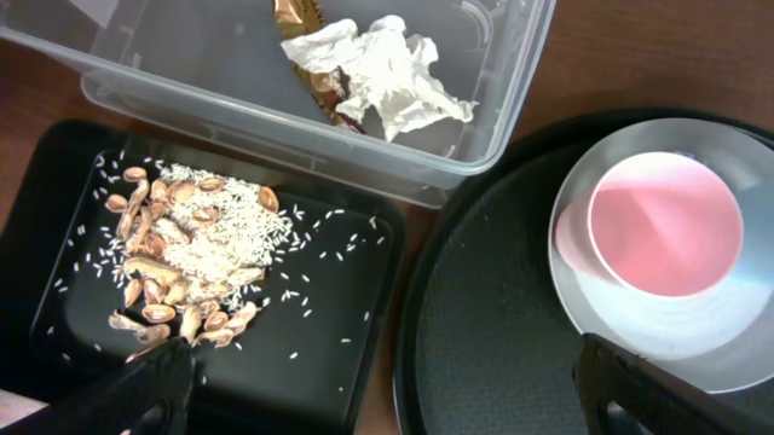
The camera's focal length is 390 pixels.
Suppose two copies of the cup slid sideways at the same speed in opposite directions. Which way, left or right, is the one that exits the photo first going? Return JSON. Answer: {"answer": "right"}
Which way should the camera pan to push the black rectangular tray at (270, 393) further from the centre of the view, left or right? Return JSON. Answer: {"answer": "right"}
